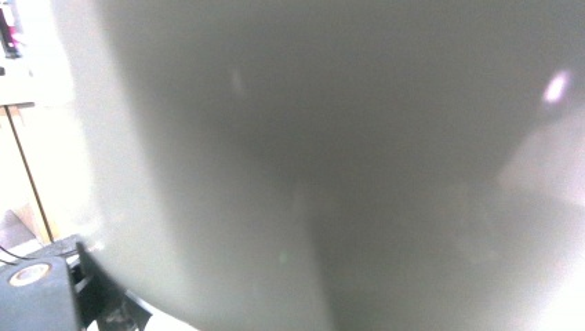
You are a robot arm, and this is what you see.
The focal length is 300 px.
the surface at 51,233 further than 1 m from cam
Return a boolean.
True

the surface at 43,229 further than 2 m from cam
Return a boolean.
False

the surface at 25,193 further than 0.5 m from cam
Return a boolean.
True

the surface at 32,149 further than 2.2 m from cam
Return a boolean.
False

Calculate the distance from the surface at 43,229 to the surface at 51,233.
4.1 cm.

